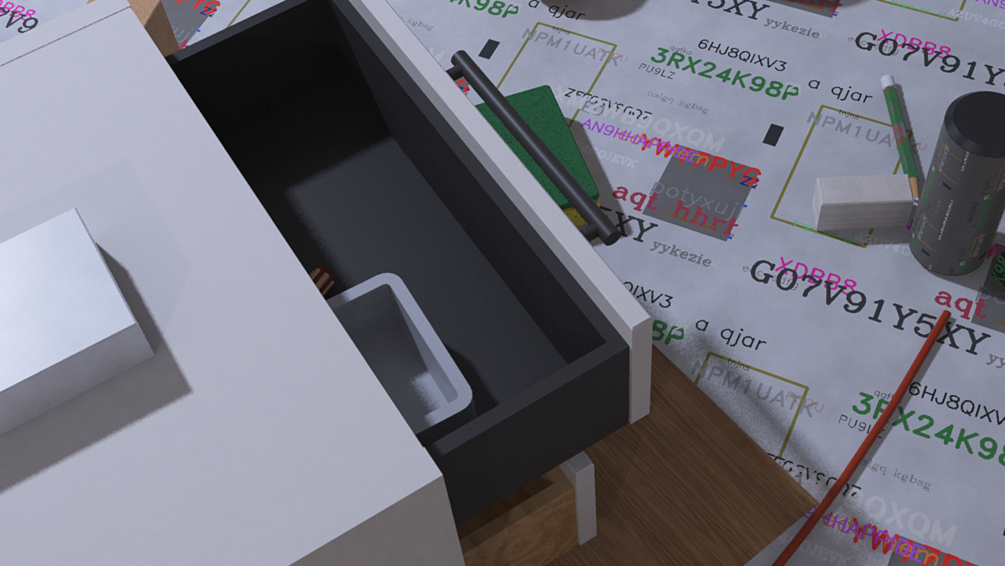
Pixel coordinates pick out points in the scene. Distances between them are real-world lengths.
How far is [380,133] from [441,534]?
30.8 centimetres

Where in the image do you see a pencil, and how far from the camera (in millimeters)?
(900,133), 974 millimeters

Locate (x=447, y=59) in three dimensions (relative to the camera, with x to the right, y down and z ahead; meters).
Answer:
(-0.043, -0.176, 1.061)

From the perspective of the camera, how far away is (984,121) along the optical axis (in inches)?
32.08

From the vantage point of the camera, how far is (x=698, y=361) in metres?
0.890

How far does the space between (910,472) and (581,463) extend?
0.237 m

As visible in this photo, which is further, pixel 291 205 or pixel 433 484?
pixel 291 205

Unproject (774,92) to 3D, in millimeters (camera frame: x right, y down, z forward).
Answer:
(206, -144, 1017)

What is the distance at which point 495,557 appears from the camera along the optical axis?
0.750m

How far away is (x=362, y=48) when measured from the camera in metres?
0.798

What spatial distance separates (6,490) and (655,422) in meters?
0.419

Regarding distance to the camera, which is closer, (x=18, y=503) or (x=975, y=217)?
(x=18, y=503)

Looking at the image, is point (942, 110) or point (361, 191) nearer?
point (361, 191)

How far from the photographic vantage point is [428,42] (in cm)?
107.3

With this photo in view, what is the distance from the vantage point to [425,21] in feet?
3.564

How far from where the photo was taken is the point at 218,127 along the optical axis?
841 millimetres

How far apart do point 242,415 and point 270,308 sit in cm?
5.8

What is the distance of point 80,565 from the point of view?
0.571 metres
